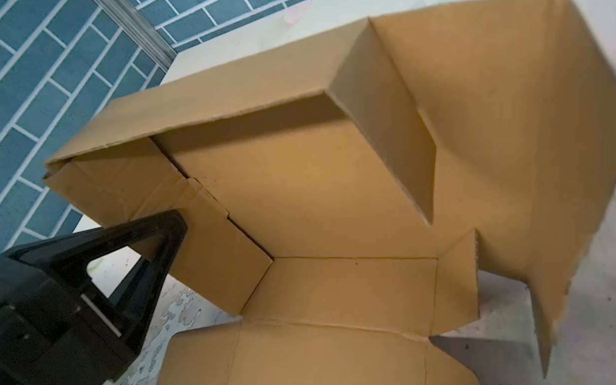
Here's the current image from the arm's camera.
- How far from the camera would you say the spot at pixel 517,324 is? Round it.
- Estimated at 18 cm.
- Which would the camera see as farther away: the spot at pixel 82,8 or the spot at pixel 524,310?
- The spot at pixel 82,8 is the farther one.
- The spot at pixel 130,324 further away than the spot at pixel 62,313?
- Yes.
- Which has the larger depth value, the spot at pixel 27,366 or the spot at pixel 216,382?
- The spot at pixel 216,382 lies farther out.
